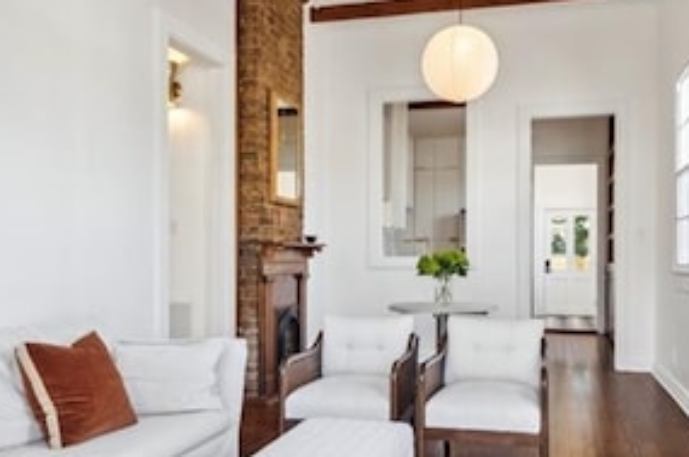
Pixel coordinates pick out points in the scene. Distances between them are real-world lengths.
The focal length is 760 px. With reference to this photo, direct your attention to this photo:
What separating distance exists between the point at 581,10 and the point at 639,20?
54 centimetres

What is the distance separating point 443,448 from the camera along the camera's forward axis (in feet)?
12.7

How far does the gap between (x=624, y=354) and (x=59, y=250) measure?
521cm

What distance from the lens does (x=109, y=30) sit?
402 centimetres

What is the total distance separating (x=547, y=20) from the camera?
23.8ft

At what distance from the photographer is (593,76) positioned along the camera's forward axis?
280 inches

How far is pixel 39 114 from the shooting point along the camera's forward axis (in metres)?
3.47

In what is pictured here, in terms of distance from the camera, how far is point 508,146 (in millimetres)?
7322

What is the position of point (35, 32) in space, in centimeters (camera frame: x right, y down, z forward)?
(-136, -86, 344)

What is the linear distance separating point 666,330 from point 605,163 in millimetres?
3873

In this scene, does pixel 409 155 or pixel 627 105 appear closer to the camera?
pixel 627 105

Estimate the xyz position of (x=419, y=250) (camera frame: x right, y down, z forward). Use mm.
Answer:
(789, 235, 7842)

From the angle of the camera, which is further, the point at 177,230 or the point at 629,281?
the point at 629,281

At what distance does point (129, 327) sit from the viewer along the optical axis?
4.18m

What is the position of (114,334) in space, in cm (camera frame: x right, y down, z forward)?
(-121, 57, 403)

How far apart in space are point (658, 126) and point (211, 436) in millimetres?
5325

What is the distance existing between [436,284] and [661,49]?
2982 millimetres

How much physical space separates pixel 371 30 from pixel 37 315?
17.1 feet

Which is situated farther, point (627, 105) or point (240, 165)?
point (627, 105)

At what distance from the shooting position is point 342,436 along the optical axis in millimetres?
2509

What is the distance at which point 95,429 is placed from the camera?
8.82 ft

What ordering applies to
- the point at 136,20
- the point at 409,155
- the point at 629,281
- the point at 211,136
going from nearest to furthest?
the point at 136,20 → the point at 211,136 → the point at 629,281 → the point at 409,155

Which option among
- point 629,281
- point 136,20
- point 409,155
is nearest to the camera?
point 136,20
